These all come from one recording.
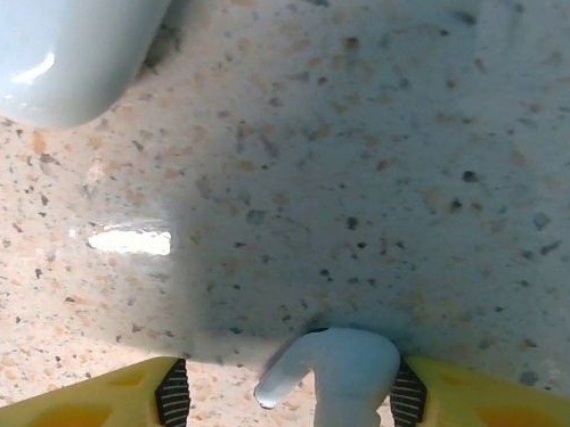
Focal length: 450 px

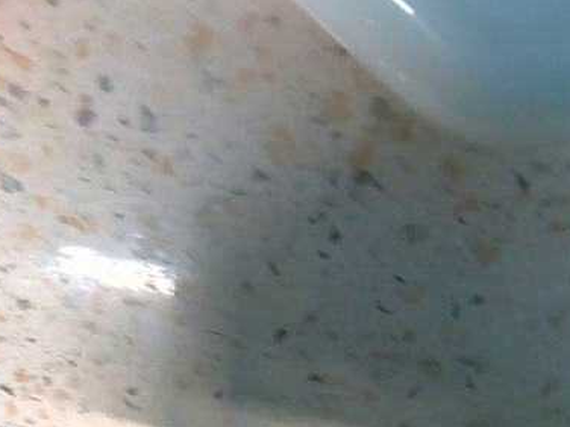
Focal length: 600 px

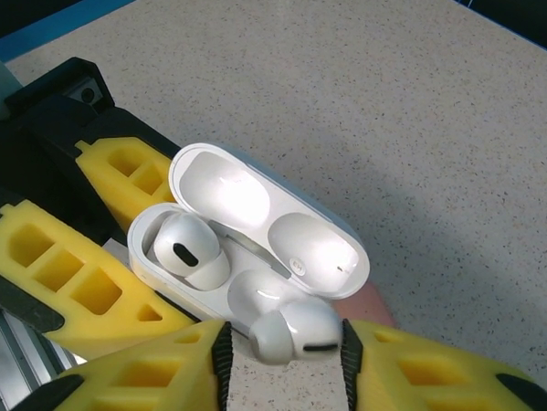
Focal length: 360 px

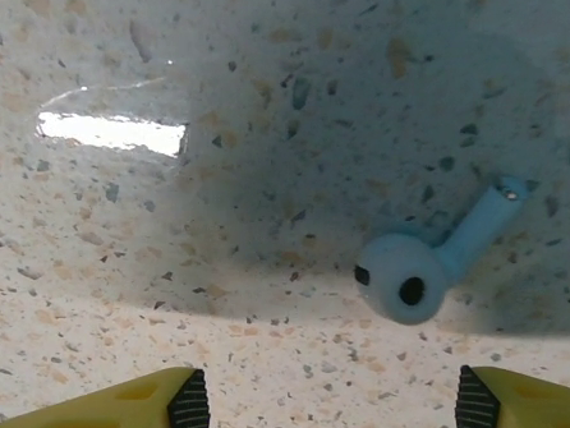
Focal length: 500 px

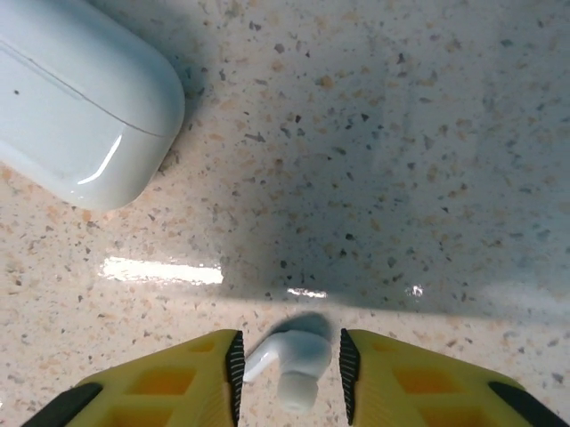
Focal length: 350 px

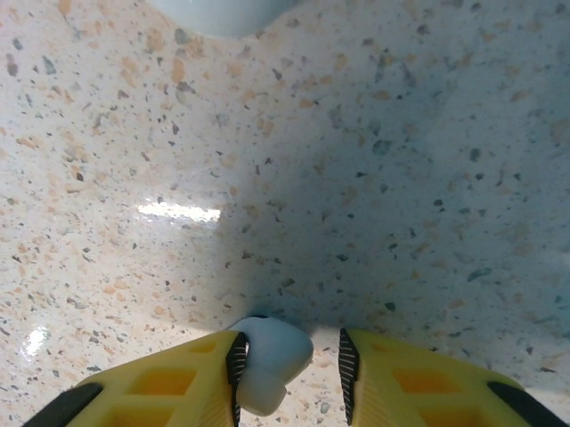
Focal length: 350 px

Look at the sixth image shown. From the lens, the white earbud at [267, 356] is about 8.2 centimeters away.
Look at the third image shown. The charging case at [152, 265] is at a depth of 9.3 centimeters.
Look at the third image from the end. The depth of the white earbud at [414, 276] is 8.7 centimeters.
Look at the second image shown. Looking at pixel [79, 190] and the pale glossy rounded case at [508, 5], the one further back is pixel [79, 190].
